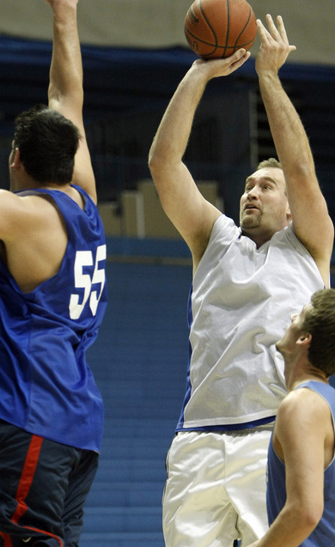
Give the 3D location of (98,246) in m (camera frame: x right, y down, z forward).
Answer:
(-0.25, -0.10, 6.77)

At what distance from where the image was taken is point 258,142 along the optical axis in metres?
32.7

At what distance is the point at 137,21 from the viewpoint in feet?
75.5

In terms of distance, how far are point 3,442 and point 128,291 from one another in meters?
24.6

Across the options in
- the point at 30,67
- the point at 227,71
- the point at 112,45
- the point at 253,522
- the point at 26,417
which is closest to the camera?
the point at 26,417

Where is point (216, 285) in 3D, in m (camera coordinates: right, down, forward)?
(0.20, 0.05, 7.84)

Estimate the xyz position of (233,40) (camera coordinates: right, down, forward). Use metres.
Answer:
(0.30, -1.05, 8.46)

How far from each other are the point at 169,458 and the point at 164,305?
22.5m

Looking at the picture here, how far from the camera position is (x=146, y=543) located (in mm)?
18710

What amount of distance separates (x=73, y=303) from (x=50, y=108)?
781mm

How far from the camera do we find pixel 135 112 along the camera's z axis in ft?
108

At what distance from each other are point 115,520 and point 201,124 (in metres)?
15.9

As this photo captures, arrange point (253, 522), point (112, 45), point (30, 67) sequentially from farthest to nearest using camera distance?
1. point (30, 67)
2. point (112, 45)
3. point (253, 522)

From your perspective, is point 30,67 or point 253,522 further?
point 30,67

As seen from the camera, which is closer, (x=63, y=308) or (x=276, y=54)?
(x=63, y=308)

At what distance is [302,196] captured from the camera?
25.5 ft

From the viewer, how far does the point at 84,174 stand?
23.7ft

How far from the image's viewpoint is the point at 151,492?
20.5m

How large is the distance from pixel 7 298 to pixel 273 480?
124 cm

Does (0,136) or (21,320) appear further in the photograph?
(0,136)

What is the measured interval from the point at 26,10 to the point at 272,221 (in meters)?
14.3

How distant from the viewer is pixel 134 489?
20.5 meters

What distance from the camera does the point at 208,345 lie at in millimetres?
7728
